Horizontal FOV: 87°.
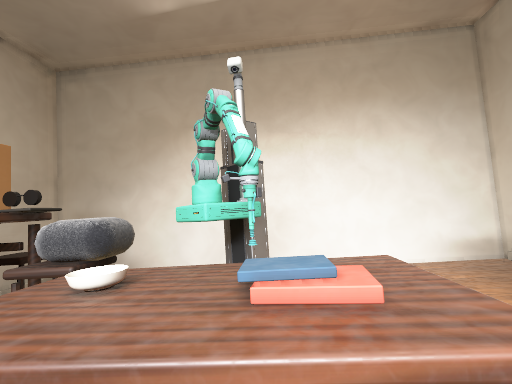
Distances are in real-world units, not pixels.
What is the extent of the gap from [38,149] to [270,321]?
382.2 centimetres

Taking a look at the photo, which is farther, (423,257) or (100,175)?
(100,175)

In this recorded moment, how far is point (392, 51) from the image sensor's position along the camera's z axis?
3184 mm

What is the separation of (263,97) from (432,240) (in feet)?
8.39

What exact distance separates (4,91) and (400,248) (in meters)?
4.61

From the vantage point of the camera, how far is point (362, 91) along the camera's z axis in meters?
3.18

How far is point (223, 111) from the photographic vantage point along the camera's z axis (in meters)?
1.03

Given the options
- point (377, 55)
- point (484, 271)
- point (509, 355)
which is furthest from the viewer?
point (377, 55)

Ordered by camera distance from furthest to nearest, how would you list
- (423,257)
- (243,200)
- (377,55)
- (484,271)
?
(377,55) → (423,257) → (484,271) → (243,200)

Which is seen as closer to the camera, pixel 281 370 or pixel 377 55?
pixel 281 370

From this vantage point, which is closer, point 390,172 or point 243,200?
point 243,200

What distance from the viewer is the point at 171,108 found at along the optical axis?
3355 millimetres

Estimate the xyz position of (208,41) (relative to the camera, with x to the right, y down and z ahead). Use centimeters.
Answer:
(-55.2, -174.9, 310.9)

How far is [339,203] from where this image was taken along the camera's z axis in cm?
311.3

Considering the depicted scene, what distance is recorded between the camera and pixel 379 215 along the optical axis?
10.068 feet

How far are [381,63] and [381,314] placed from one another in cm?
347.7

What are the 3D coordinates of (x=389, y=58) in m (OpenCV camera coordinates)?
(1.588, -1.588, 3.181)

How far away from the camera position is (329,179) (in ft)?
10.30

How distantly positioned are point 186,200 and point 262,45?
6.892 feet

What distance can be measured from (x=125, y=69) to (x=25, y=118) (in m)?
1.26

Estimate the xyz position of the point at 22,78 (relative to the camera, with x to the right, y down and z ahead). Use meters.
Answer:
(-2.643, -1.285, 3.028)

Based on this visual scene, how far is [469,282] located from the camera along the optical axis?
2188 mm

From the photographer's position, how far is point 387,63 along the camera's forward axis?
3.18m
